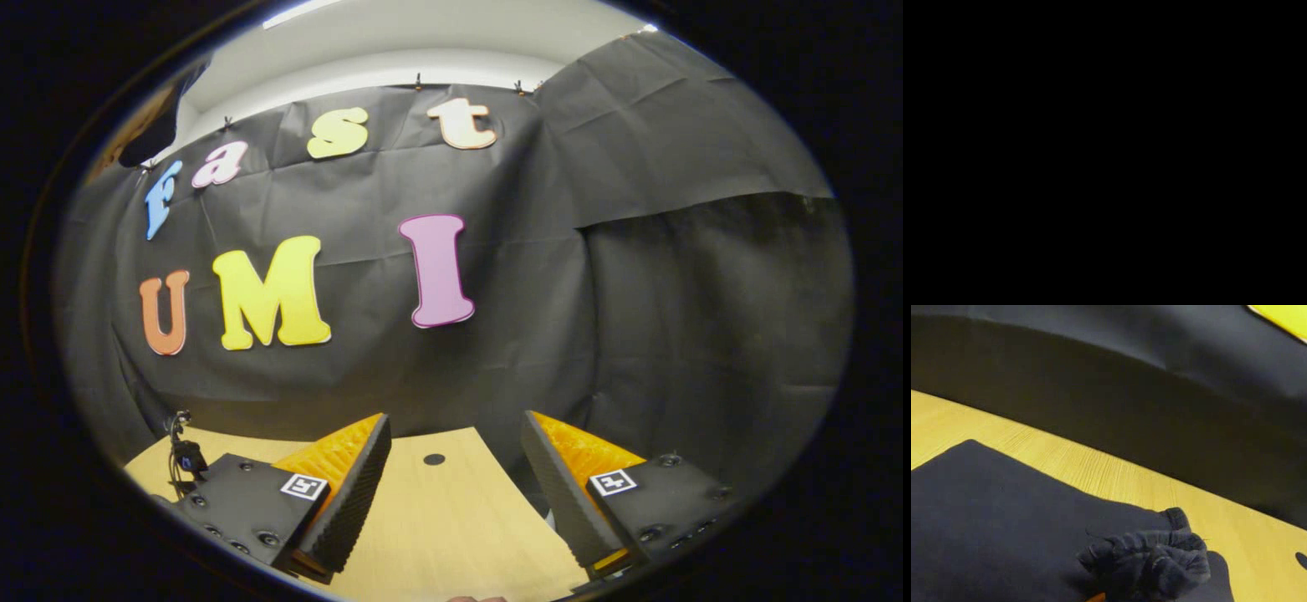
Camera-to-spot at pixel (1221, 434) range?
37.8 centimeters.
depth from camera for the dark jeans at (966, 536)
16.2 centimeters.
The spot at pixel (953, 557) vs the spot at pixel (1271, 393): is the first one farther from the camera? Return a boolean.
False
Please tell me the depth of the spot at pixel (998, 596) as seen from the camera.
12.7 centimeters.
